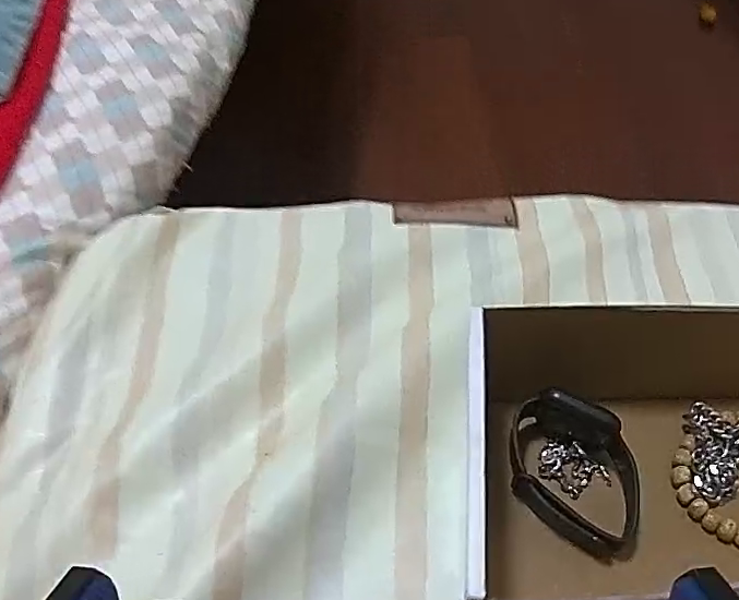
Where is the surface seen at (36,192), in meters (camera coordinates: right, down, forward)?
(-0.244, -0.084, 0.447)

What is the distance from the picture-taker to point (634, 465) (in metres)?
0.27

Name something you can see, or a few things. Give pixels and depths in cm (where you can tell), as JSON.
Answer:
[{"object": "black band", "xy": [575, 472]}, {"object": "striped cloth", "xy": [253, 380], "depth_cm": 33.6}]

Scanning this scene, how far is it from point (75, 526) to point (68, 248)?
0.699ft

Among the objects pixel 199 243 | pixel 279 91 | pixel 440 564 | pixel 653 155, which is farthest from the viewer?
pixel 279 91

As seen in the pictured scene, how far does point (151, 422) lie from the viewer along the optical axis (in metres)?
0.33

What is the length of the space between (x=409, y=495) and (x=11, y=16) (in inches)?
22.70

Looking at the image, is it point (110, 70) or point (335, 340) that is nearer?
point (335, 340)

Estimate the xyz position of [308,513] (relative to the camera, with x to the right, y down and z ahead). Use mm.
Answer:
(-27, 92, 279)

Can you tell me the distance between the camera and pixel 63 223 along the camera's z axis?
440mm

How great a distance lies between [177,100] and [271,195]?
57.2 cm

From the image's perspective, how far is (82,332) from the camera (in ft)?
1.22

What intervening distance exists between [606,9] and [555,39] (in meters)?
0.24

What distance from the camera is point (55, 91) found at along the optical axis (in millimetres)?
537

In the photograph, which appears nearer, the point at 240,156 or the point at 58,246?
the point at 58,246

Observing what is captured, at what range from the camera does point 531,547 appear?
267mm

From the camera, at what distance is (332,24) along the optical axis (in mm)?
1538

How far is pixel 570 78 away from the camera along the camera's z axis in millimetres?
1292
